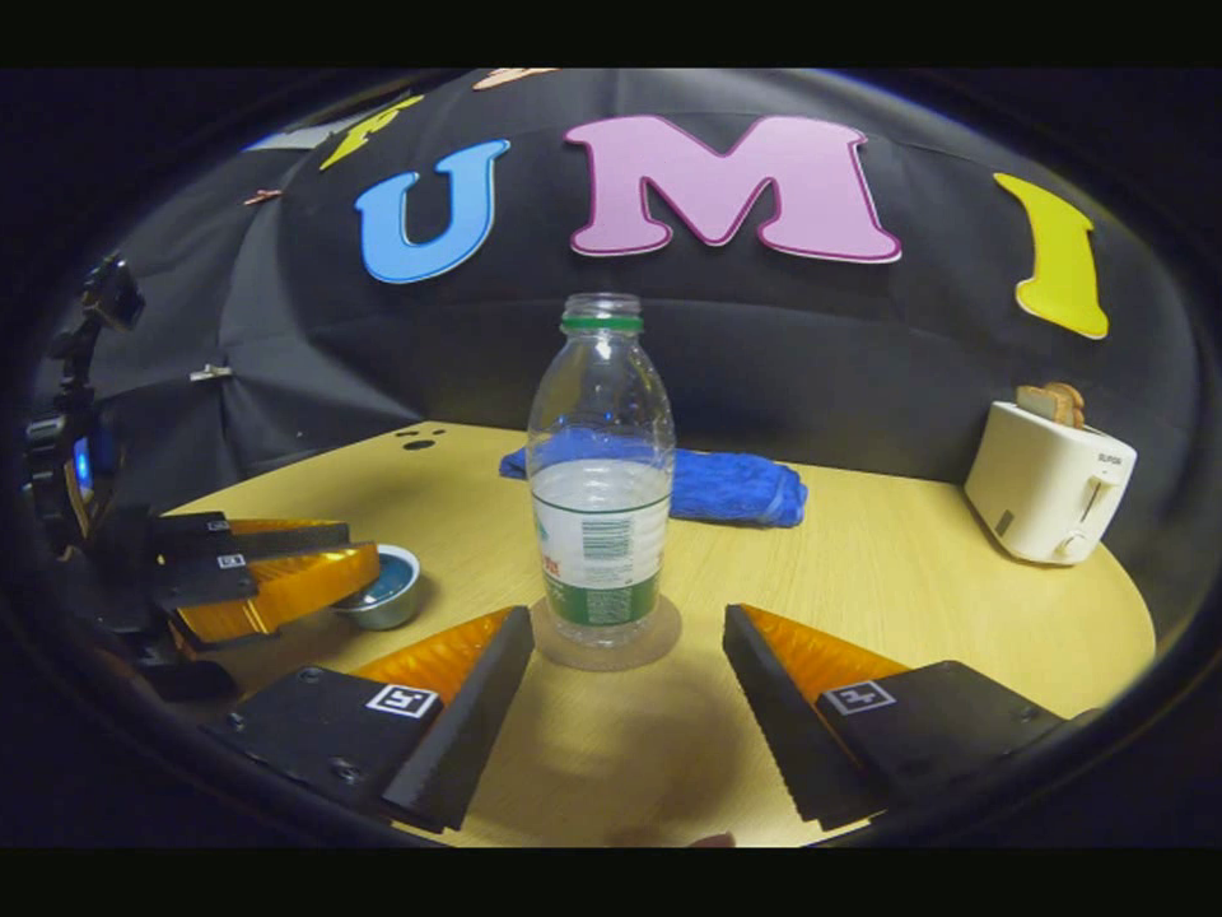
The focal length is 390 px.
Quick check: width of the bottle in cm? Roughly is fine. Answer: 6 centimeters.
